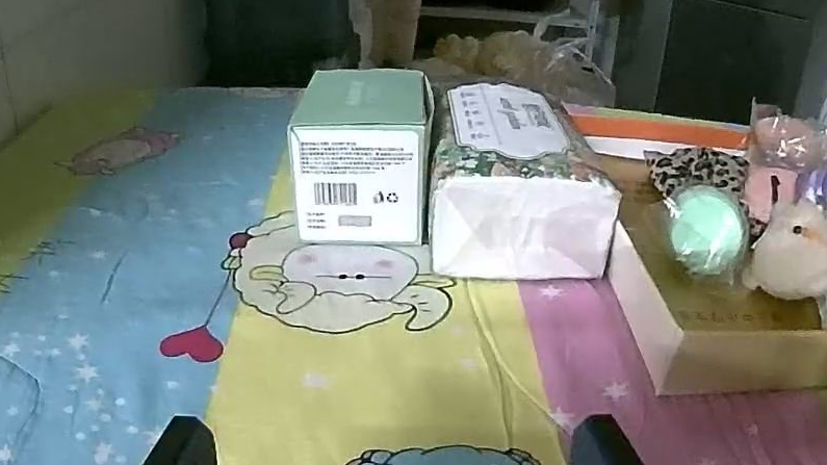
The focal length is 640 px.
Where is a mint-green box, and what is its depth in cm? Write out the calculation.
Pixel: (355, 170)
Opposite edges: (288, 154), (428, 159)
Apparent span = sqrt((428 - 288)^2 + (159 - 154)^2) = 140 px
Actual span: about 6.5 cm
Depth = focal length * actual span / apparent span = 640 * 6.5 / 140 = 29.7 cm
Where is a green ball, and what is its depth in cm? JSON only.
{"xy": [706, 230], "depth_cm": 28.9}
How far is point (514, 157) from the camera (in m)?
0.28
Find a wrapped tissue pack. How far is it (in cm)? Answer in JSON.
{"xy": [524, 198], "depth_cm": 27.4}
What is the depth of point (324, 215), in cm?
31.2
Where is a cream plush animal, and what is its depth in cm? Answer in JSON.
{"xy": [805, 249], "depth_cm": 25.7}
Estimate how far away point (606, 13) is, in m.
2.06
